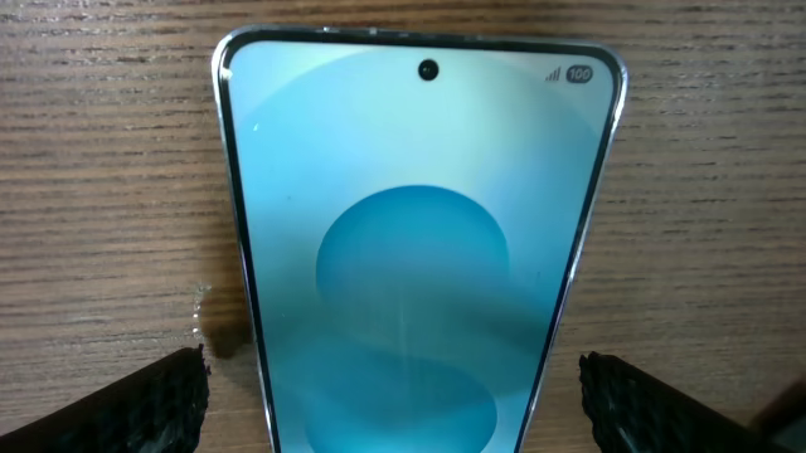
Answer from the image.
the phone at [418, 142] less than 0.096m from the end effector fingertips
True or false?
true
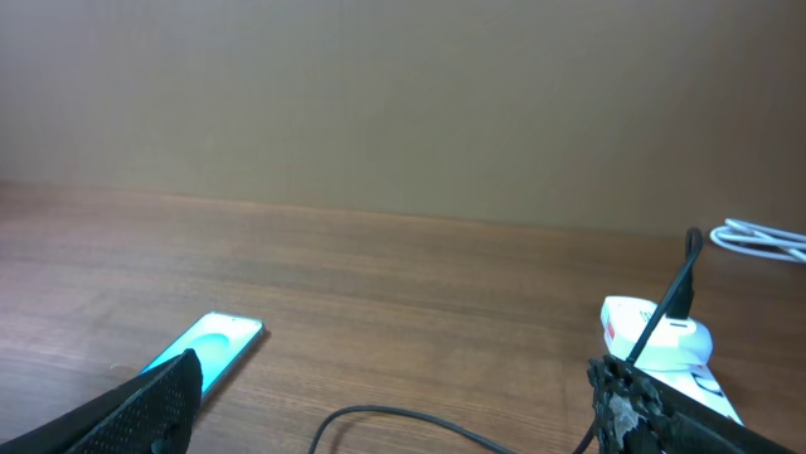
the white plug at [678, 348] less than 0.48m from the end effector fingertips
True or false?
true
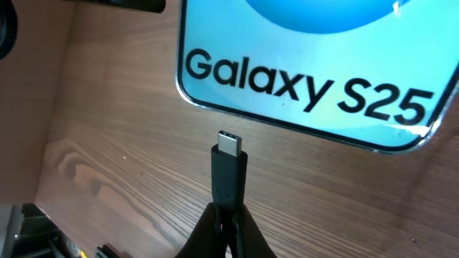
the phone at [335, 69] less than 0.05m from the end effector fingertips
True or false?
false
